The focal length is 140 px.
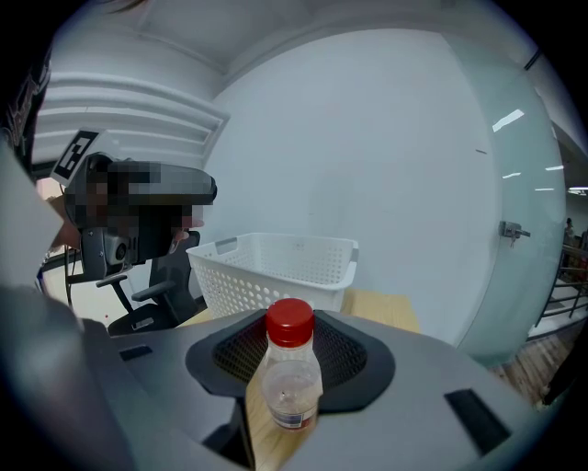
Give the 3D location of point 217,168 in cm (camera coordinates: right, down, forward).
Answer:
(-74.6, -69.9, 118.7)

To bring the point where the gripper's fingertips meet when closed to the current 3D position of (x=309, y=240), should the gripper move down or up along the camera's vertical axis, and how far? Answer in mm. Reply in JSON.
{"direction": "up", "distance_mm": 50}

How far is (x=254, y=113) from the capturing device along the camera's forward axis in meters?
0.875

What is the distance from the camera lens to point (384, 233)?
0.668 meters

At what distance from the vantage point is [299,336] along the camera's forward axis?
81mm

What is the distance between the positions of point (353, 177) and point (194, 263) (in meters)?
0.794

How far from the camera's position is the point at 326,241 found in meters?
0.374

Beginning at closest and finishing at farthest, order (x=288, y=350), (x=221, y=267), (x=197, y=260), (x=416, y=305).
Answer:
(x=288, y=350), (x=221, y=267), (x=197, y=260), (x=416, y=305)

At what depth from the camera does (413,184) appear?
54.7 cm

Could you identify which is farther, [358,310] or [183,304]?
[183,304]

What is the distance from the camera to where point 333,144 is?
0.693 meters

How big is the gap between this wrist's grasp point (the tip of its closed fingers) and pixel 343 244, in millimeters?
285

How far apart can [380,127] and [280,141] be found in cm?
62.6

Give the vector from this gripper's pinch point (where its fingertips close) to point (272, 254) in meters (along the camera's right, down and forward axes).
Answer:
(-0.062, -0.003, 0.357)

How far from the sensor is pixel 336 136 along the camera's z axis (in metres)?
0.671

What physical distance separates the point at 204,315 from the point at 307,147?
3.189 ft

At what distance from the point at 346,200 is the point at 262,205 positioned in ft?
1.962

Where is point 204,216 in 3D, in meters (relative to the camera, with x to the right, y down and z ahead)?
(-1.017, -0.265, 1.431)

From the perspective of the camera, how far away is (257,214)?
3.429 ft

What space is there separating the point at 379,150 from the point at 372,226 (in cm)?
41.3

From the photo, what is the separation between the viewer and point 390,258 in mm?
673

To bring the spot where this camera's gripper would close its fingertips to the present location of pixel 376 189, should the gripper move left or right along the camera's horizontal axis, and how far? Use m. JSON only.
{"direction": "right", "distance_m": 0.444}

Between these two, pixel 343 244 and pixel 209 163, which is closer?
pixel 343 244

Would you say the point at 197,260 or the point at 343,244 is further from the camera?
the point at 343,244

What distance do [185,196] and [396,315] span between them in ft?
1.787

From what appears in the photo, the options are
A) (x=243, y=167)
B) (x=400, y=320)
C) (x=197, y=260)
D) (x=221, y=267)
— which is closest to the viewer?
(x=221, y=267)

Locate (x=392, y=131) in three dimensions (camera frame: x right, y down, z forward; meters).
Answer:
(0.525, -0.572, 0.527)
